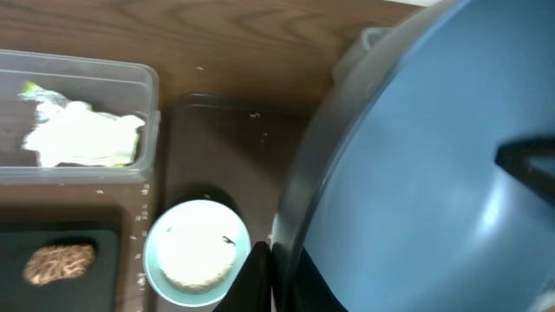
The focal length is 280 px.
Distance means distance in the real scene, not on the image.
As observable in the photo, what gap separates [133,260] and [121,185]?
0.098m

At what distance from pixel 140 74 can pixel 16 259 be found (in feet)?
0.828

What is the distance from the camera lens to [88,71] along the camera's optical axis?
1.066 ft

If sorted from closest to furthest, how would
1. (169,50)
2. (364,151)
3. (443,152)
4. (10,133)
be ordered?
(364,151), (443,152), (10,133), (169,50)

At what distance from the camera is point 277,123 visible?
1.498 feet

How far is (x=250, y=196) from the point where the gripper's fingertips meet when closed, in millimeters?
318

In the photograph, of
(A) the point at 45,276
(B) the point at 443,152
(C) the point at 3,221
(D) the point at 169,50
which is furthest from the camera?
(D) the point at 169,50

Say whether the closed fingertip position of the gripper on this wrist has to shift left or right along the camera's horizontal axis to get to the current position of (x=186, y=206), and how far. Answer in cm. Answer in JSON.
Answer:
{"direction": "left", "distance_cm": 11.5}

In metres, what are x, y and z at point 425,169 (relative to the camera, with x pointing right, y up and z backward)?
(0.080, -0.007, -0.154)

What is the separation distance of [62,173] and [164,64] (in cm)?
21.2

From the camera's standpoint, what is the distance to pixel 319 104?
1.615ft

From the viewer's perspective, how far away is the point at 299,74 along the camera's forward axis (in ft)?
1.645

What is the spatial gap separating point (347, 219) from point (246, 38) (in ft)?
1.447

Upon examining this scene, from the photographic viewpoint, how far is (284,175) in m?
0.433

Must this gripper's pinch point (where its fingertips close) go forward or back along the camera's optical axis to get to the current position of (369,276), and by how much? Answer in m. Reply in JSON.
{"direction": "forward", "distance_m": 0.058}

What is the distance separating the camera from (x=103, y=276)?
333 mm

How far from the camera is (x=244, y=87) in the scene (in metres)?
0.465

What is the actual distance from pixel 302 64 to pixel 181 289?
402 mm

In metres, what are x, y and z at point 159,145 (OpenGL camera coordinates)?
(-0.170, 0.016, -0.397)

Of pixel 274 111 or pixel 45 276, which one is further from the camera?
pixel 274 111

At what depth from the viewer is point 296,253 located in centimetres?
7.2

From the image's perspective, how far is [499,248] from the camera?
0.173 metres

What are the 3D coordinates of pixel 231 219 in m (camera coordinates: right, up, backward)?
(-0.062, -0.080, -0.357)

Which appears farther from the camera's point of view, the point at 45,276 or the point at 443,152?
the point at 45,276

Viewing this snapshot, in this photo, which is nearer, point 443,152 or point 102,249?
point 443,152

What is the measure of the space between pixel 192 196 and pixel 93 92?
7.26 inches

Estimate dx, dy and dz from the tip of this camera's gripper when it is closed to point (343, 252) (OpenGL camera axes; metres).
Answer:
(0.033, -0.014, -0.044)
